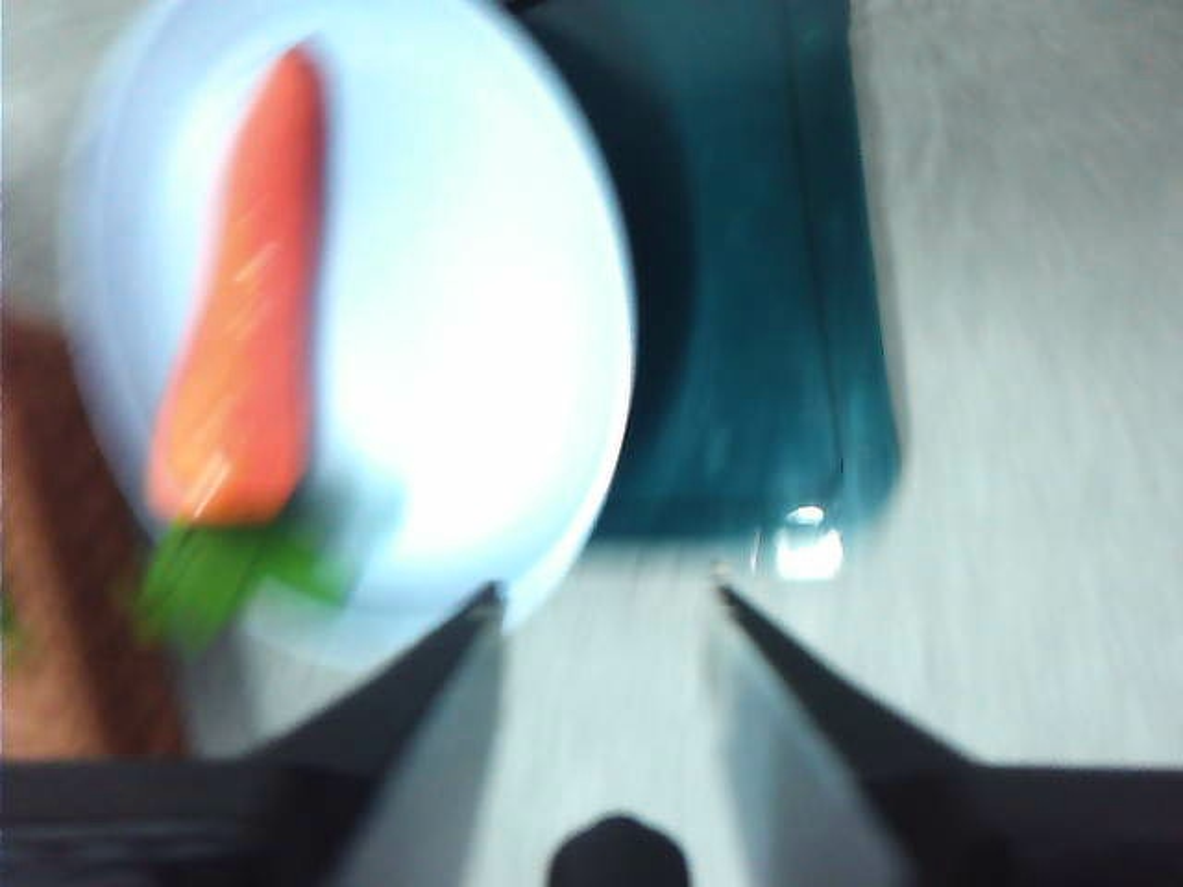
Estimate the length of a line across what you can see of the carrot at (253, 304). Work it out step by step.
Physical span ~ 13.8 cm
Edges: (217, 523), (296, 49)
Span in pixels = sqrt((296 - 217)**2 + (523 - 49)**2) = 481 px
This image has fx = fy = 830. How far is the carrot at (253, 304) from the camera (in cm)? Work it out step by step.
Depth = focal length * physical span / span in pixels = 830 * 13.8 / 481 = 23.8 cm
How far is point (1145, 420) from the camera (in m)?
0.189
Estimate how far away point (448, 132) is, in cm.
23.2
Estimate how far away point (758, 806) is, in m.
0.102
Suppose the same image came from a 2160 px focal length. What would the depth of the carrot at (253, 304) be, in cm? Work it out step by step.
Depth = focal length * physical span / span in pixels = 2160 * 13.8 / 481 = 62.0 cm
